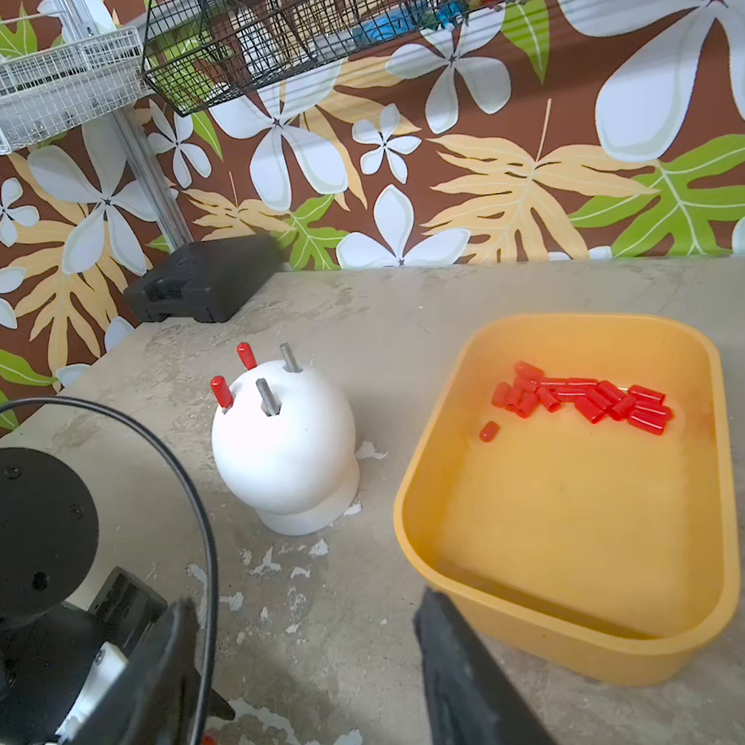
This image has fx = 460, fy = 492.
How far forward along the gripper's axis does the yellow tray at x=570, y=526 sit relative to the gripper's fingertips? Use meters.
Approx. 0.169 meters
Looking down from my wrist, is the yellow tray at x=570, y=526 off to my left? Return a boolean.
False
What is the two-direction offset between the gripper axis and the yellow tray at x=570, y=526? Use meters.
0.176 meters right, then 0.142 meters down
